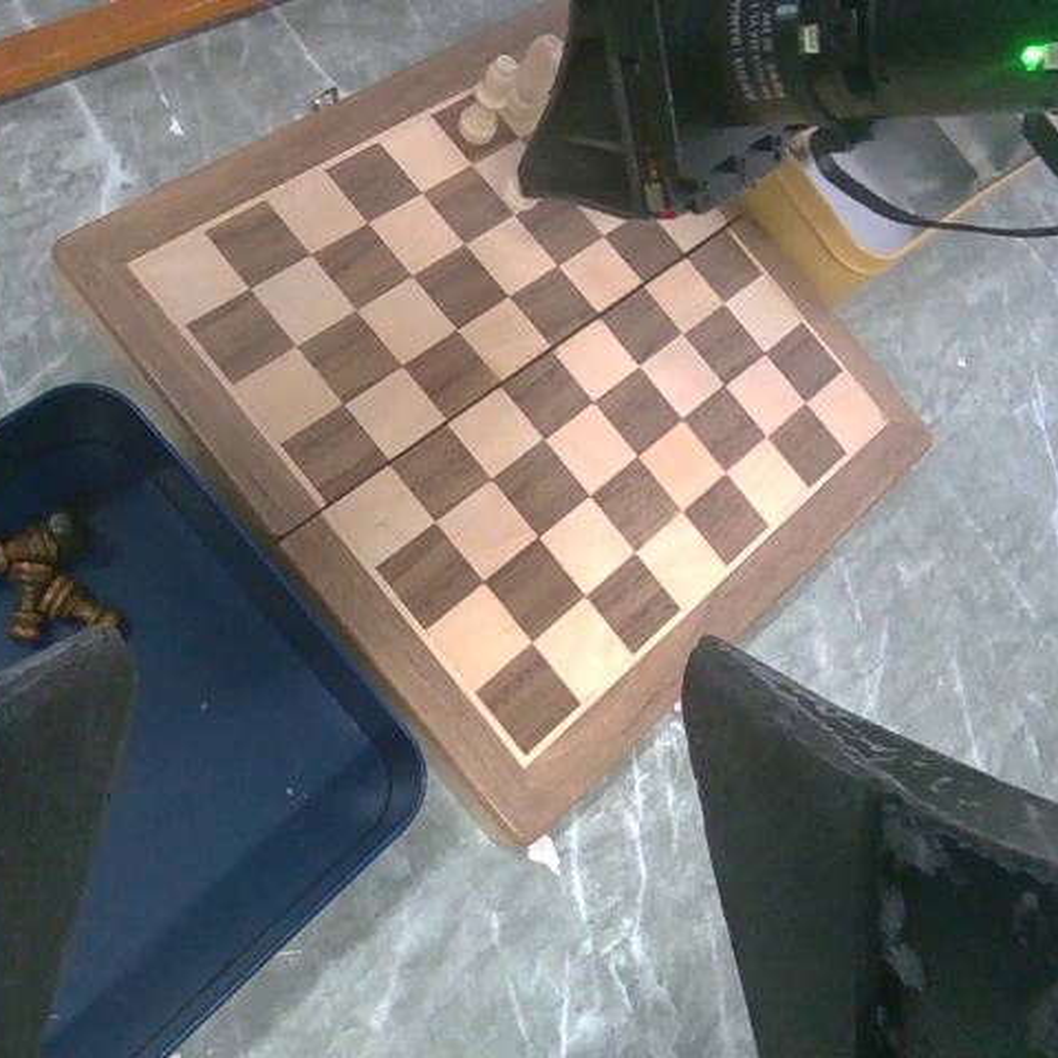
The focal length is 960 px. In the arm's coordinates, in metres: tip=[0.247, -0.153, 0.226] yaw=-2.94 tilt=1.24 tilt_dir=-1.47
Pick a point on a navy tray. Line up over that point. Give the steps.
Navy tray: at (239, 730)
Spot straight below the gripper: (254, 773)
Offset right in the picture ≈ -0.006 m
Offset up in the picture ≈ 0.015 m
Picture right, in the arm's axes = (cos(yaw), sin(yaw)) = (cos(-2.94), sin(-2.94)) = (-0.980, -0.200)
Picture up, in the arm's axes = (-sin(yaw), cos(yaw)) = (0.200, -0.980)
Move = offset right × picture right + offset up × picture up = -0.006 × (-0.980, -0.200) + 0.015 × (0.200, -0.980) = (0.009, -0.013) m
Target = tip + move = (0.247, -0.153) + (0.009, -0.013) = (0.256, -0.166) m
Length of the move = √(0.009² + (-0.013)²) = 0.016 m
Already lined up (within 0.02 m)? 0.016 < 0.02, so yes
